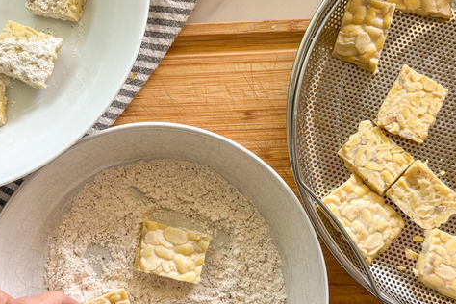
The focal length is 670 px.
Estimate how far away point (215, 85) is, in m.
0.36
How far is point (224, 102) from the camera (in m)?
0.36
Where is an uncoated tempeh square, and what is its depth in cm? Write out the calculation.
Position in the image: (365, 217)
Edges: (340, 186), (388, 247)
Size in the image = sqrt((388 - 340)^2 + (247 - 186)^2) = 78 px
Real size ≈ 4.1 cm
Depth = focal length * real size / size in the image = 670 * 4.1 / 78 = 35.2 cm
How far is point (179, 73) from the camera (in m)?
0.36
